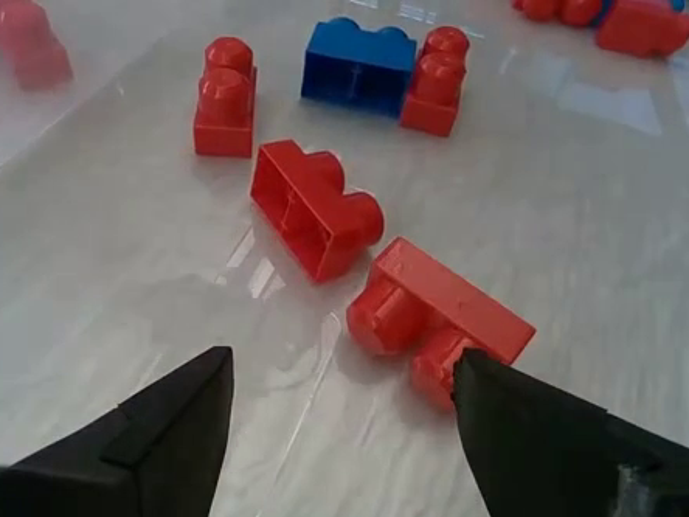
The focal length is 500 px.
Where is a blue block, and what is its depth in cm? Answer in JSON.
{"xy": [357, 61], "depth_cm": 28.4}
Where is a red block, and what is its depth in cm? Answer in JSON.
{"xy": [326, 222], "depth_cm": 20.7}
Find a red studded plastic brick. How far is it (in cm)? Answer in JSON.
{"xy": [225, 101], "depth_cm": 25.8}
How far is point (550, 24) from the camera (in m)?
0.405
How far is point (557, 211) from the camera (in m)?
0.272
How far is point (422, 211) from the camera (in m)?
0.263
